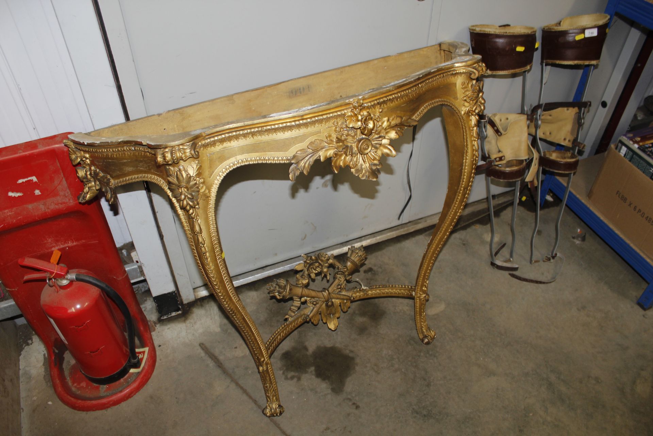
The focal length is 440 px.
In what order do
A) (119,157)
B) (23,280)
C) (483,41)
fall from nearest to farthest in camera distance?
(119,157), (23,280), (483,41)

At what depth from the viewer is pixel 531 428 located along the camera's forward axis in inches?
64.6

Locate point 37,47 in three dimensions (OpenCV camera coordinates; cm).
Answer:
(-85, -50, 128)

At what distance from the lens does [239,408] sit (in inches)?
67.6

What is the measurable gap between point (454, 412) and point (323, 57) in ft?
4.76

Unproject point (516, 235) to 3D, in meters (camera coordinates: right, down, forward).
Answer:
(1.05, 0.10, 2.40)

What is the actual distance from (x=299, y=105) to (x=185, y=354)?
1.17 metres

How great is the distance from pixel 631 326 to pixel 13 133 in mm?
2598

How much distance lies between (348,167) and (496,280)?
963 millimetres

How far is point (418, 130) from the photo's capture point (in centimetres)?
208

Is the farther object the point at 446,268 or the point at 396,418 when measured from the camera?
the point at 446,268

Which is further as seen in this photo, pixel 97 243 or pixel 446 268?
pixel 446 268

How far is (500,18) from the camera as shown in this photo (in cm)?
190

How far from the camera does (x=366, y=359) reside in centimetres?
187

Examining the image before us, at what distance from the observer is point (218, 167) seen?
1.19 m

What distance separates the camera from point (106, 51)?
1.32 metres

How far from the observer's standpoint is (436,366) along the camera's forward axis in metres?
1.84

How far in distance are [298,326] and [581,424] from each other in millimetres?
1149

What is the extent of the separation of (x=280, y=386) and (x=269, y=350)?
0.57ft

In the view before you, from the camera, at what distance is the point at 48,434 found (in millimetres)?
1626

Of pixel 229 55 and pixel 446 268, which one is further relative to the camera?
pixel 446 268

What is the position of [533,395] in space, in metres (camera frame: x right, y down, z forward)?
(0.83, 0.71, 1.74)

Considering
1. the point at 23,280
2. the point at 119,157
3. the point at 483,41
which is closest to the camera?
the point at 119,157
